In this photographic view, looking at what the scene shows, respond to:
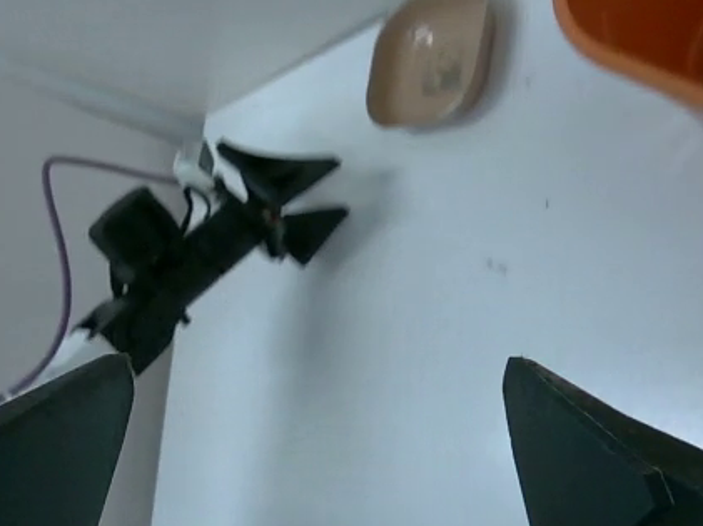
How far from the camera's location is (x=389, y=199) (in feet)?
2.226

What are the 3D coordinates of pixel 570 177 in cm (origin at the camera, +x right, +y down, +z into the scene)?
(17.5, -6.8, 52.8)

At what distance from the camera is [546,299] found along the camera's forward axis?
51.8cm

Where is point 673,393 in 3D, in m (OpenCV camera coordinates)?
(0.214, 0.086, 0.433)

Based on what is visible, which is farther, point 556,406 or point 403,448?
point 403,448

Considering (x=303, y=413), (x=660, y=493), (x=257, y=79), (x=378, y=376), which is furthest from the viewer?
(x=257, y=79)

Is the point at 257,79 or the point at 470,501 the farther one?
the point at 257,79

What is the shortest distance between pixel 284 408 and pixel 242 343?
125 millimetres

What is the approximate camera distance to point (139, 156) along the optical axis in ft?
3.320

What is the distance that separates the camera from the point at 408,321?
0.620 meters

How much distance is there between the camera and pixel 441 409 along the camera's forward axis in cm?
56.9

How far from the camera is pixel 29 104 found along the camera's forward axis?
910 millimetres

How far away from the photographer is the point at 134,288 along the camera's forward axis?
598mm

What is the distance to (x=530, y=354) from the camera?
518 mm

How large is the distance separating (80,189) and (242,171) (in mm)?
427

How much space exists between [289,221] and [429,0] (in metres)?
0.266

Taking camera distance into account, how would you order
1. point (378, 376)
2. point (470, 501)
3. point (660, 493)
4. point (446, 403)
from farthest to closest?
point (378, 376) > point (446, 403) > point (470, 501) > point (660, 493)

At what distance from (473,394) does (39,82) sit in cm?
75.3

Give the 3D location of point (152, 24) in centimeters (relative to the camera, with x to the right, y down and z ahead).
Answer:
(-24.2, -29.0, 79.9)

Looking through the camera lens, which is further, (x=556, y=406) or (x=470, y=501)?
(x=470, y=501)

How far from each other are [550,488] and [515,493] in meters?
0.418

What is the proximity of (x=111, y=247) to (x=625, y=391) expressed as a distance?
441 millimetres

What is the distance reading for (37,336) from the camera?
87.1 cm
